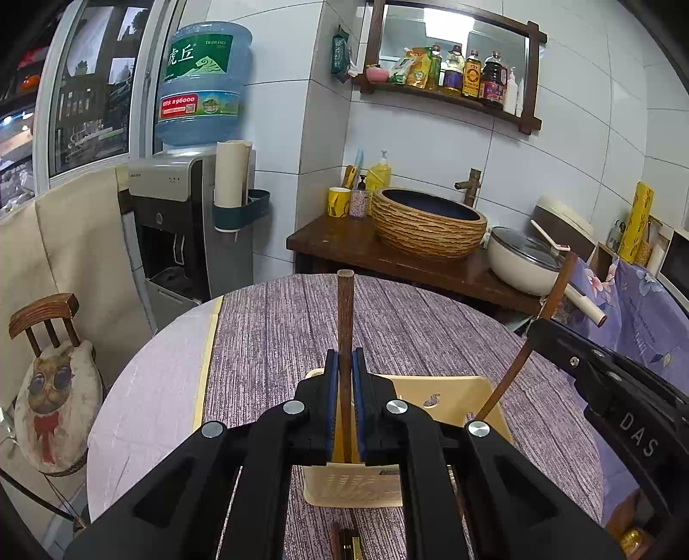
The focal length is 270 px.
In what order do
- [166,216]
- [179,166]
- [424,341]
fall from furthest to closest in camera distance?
1. [166,216]
2. [179,166]
3. [424,341]

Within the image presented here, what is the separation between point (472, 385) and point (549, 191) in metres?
1.095

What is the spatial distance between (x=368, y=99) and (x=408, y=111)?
0.555 feet

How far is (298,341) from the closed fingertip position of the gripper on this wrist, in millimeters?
284

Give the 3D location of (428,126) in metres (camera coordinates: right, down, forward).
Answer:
(0.326, -0.639, 0.857)

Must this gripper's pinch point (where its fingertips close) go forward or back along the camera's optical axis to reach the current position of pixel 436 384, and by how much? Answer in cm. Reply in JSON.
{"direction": "forward", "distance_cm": 5.1}

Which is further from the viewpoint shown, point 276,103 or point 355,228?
point 355,228

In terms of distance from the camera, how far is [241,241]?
79.8cm

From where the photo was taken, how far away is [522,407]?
12.63 inches

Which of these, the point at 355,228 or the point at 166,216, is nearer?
the point at 166,216

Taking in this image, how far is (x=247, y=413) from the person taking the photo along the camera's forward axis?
0.281 m

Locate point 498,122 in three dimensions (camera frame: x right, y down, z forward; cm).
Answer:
(60.2, -65.6, 75.4)

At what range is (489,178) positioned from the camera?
88.0 centimetres

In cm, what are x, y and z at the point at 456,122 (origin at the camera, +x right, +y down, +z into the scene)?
(43.5, -64.8, 81.5)

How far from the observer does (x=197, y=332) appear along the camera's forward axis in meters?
0.375

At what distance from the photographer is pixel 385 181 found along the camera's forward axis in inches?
38.14

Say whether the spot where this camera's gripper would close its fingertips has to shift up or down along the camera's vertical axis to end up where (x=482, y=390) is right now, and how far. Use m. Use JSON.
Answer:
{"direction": "down", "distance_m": 0.045}

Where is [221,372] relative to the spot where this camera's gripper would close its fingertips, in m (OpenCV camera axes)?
(-0.171, 0.081, 0.194)

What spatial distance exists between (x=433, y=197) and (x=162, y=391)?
0.988 meters

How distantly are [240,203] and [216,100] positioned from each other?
0.993 feet

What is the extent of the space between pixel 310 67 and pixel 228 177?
397mm

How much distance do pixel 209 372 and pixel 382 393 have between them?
317mm

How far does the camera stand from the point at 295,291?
0.514m

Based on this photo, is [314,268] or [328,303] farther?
[314,268]

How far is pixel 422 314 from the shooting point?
507 millimetres

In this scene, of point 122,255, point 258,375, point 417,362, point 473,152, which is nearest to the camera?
point 258,375

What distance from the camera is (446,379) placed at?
0.181 meters
